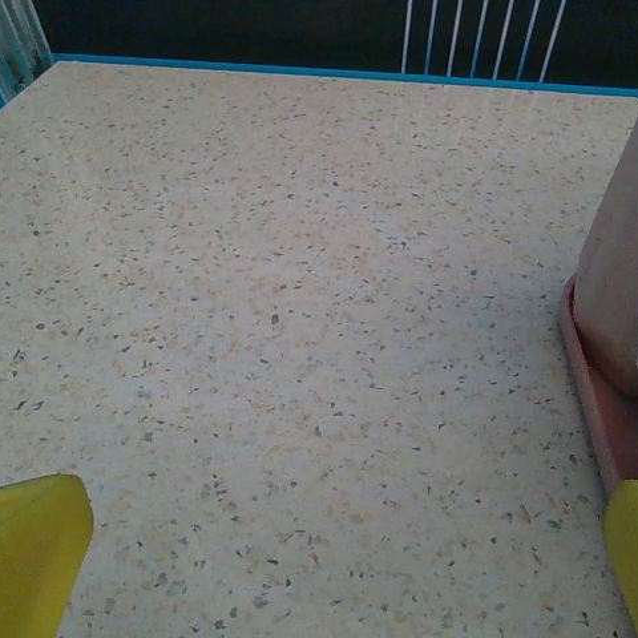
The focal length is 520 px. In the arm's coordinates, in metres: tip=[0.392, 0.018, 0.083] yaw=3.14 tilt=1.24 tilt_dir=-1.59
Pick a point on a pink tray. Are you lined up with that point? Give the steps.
Pink tray: pixel (632, 431)
Spot straight below the gripper: (335, 617)
Error right in the picture ≈ 0.104 m
Error up in the picture ≈ 0.058 m
Picture right, in the arm's axes = (cos(yaw), sin(yaw)) = (cos(3.14), sin(3.14)) = (-1.000, 0.002)
Picture up, in the arm's axes = (-sin(yaw), cos(yaw)) = (-0.002, -1.000)
Move = error right × picture right + error up × picture up = 0.104 × (-1.000, 0.002) + 0.058 × (-0.002, -1.000) = (-0.104, -0.058) m
Goal = tip + move = (0.392, 0.018) + (-0.104, -0.058) = (0.288, -0.040) m
Distance to move = √((-0.104)² + (-0.058)²) = 0.119 m
Lined up (within 0.02 m)? 0.119 ≥ 0.02, so no
